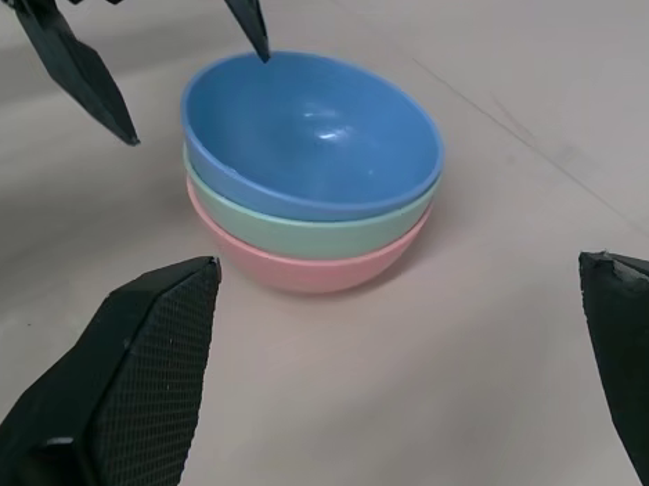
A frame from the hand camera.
<question>Depth of the green bowl at 309,229 from the viewer?</question>
<answer>24.7 centimetres</answer>
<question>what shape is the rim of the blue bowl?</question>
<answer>it's round, looking like an oval from this angle.</answer>
<question>Depth of the blue bowl at 313,136 from the viewer?</question>
<answer>34.0 centimetres</answer>
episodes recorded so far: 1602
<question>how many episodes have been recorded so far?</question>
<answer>1602 episodes have been recorded so far.</answer>
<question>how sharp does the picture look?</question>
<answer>a bit soft and grainy</answer>
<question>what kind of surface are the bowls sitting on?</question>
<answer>they're on a plain, pale surface with a thin line running across it.</answer>
<question>Depth of the pink bowl at 317,270 from the viewer?</question>
<answer>26.5 centimetres</answer>
